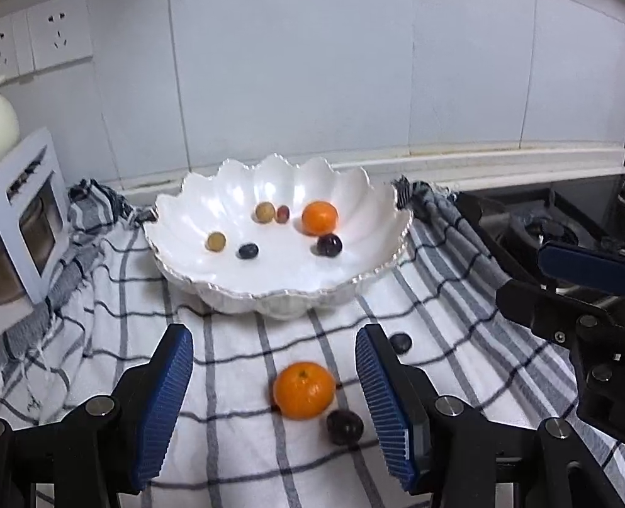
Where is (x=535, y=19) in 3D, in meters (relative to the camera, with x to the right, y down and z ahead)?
(0.413, -0.405, 0.512)

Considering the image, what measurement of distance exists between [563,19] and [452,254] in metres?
0.545

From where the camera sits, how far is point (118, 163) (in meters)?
0.492

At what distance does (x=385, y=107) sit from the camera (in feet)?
1.810

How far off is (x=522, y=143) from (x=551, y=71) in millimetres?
160

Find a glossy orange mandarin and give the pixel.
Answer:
[304, 389]

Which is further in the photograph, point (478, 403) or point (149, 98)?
point (149, 98)

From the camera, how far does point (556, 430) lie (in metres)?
0.069

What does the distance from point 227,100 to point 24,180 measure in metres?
0.287

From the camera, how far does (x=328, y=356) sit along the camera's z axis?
1.119 feet

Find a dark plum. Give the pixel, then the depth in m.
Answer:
[345, 427], 0.261 m

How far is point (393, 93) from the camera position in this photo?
54.2 cm

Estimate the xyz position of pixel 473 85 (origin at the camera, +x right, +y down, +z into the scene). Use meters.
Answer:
(0.276, -0.275, 0.564)

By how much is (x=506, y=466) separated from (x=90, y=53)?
55.0 centimetres

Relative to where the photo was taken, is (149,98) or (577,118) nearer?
(149,98)

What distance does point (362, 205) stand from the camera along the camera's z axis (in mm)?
491

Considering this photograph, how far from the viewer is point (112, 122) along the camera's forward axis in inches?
17.97

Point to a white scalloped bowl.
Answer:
(228, 291)

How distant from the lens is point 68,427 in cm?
6.6

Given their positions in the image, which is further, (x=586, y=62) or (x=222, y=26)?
(x=586, y=62)
